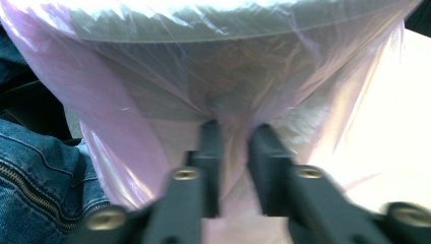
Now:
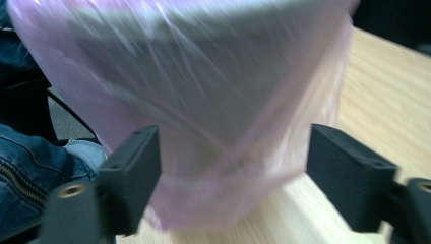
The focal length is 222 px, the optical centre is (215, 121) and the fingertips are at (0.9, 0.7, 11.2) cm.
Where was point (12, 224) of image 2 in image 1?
[20, 233]
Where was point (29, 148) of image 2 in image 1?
[40, 151]
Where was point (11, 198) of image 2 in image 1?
[19, 206]
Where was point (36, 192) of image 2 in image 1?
[45, 198]
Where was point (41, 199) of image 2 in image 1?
[51, 205]
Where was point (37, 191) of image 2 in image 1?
[47, 197]
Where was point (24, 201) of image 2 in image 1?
[33, 208]
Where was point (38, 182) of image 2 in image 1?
[48, 187]
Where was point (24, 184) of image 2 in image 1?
[34, 190]
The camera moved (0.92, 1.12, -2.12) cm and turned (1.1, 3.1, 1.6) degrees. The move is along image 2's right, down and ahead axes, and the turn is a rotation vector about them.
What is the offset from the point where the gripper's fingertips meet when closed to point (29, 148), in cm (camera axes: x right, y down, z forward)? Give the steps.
In image 1: (40, 151)
Lens distortion: small
Without the rotation = (40, 151) rotated by (-1.1, -3.1, -1.6) degrees = (20, 162)
Shift in y = 162 − 148 = 14 px
Pixels from centre = 162 − 121 = 41 px
Depth = (focal length × move down − pixels from centre × move ahead) / shift = (222 × 1.12 − 41 × (-2.12)) / 14 = (248.64 − (-86.92)) / 14 = 335.56 / 14 = 24.0 cm
Right of the camera ≈ -20.3 cm
Down from the camera ≈ 3.0 cm
From the fingertips = (right, down, depth) − fingertips = (-20.3, 3.0, 24.0) − (0.9, 0.7, 11.2) = (-21.2, 2.3, 12.8) cm
Is that point where the fingertips would close? no
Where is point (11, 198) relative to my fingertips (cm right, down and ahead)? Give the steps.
In image 1: (19, 206)
Lens distortion: small
Without the rotation = (19, 206) rotated by (-1.1, -3.1, -1.6) degrees = (-2, 221)
Shift in y = 221 − 198 = 23 px
Pixels from centre = 221 − 121 = 100 px
Depth = (focal length × move down − pixels from centre × move ahead) / shift = (222 × 1.12 − 100 × (-2.12)) / 23 = (248.64 − (-212)) / 23 = 460.64 / 23 = 20.0 cm
Right of the camera = (x − centre x) × depth / focal length = (11 − 215) × 20.0 / 222 = -18.4 cm
Down from the camera = (y − centre y) × depth / focal length = (198 − 121) × 20.0 / 222 = 6.9 cm
From the fingertips = (right, down, depth) − fingertips = (-18.4, 6.9, 20.0) − (0.9, 0.7, 11.2) = (-19.3, 6.2, 8.8) cm
Is that point where the fingertips would close? no
